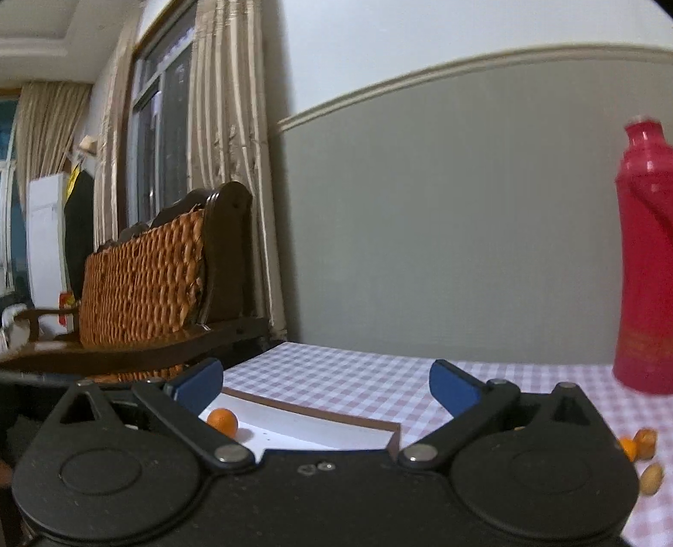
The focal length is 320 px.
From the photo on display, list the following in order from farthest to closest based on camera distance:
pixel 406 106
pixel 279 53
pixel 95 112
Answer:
pixel 95 112, pixel 279 53, pixel 406 106

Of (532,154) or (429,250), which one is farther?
(429,250)

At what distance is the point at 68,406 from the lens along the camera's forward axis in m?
0.058

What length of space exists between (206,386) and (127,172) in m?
2.173

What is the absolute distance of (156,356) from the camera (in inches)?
19.66

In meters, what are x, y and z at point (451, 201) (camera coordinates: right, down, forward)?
(0.206, -0.129, 0.540)

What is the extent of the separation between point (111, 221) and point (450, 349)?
195.2 centimetres

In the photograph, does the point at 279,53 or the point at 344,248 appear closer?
the point at 344,248

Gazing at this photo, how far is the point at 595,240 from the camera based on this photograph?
0.390 meters

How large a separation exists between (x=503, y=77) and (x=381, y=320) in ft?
1.773

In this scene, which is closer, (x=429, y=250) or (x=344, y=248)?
(x=429, y=250)

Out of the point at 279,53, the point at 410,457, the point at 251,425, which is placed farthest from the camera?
the point at 279,53

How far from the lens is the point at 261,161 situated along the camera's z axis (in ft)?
2.416

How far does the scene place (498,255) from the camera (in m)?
0.497

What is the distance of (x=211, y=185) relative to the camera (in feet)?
2.669

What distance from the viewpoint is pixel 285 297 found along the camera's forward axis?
0.805 metres

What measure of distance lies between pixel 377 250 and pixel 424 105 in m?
0.309

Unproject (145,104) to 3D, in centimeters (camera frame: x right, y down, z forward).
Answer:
(-125.8, -114.8, 164.1)

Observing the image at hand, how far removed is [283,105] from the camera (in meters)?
0.780

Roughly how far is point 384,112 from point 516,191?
308 millimetres

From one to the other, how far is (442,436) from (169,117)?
1778 millimetres

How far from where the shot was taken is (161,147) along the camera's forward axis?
139.4cm

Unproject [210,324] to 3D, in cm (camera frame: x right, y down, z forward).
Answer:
(-27.7, 11.0, 66.1)
